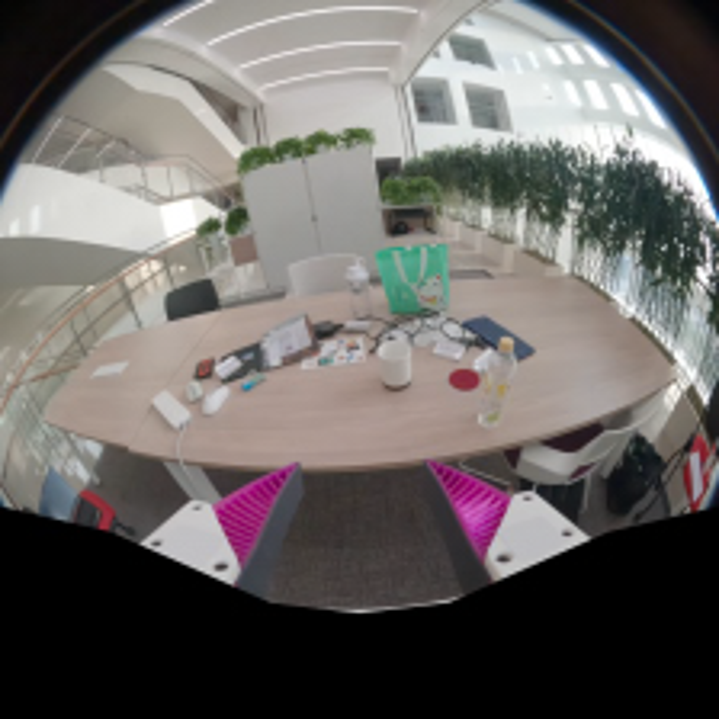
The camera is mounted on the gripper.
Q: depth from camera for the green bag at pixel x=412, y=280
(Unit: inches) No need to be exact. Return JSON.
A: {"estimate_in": 40}
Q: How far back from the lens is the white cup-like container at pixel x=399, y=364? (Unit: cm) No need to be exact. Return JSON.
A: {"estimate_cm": 71}
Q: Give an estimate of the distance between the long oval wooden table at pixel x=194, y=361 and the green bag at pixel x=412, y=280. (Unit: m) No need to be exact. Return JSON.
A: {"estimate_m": 0.95}
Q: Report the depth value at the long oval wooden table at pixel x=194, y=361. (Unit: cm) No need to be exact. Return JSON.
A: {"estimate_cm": 104}
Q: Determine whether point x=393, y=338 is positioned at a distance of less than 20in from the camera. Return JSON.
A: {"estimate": false}
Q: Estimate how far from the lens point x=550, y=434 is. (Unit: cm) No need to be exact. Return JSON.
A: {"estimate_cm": 55}
